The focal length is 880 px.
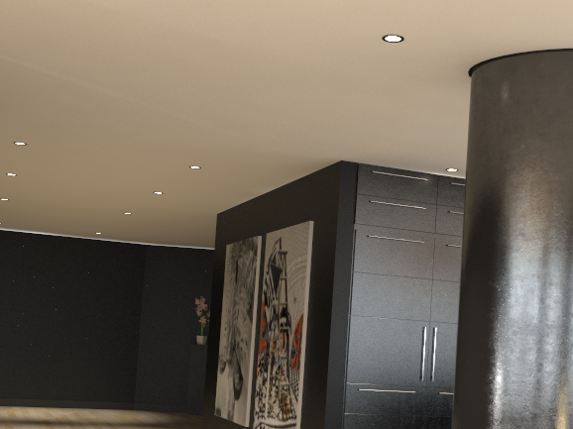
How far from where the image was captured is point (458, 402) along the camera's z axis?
4.20m

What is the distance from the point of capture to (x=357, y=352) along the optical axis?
675cm

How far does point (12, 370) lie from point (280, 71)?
10.3 m

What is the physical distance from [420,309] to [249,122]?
217cm

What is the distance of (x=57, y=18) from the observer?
425cm

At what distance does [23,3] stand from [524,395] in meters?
2.89

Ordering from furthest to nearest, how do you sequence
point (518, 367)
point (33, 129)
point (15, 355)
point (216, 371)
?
1. point (15, 355)
2. point (216, 371)
3. point (33, 129)
4. point (518, 367)

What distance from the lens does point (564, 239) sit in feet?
13.0

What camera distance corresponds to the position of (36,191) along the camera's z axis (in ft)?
31.8

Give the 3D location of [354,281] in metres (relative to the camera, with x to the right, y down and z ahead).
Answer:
(0.53, 0.53, 6.81)

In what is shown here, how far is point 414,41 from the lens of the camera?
417 cm

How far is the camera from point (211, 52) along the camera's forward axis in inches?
180

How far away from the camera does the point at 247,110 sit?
5645 mm

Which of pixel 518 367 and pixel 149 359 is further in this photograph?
pixel 149 359

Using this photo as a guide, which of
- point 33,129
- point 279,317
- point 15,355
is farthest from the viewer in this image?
point 15,355

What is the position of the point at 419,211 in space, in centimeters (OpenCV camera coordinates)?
(108, -2, 707)

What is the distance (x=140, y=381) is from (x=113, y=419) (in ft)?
5.80

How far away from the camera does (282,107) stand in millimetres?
5512

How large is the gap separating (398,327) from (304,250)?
1054 mm

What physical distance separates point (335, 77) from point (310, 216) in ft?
8.83

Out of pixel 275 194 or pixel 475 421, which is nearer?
pixel 475 421

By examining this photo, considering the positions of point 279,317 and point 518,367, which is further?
point 279,317

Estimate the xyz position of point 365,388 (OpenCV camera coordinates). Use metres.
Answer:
(0.62, 1.36, 6.73)
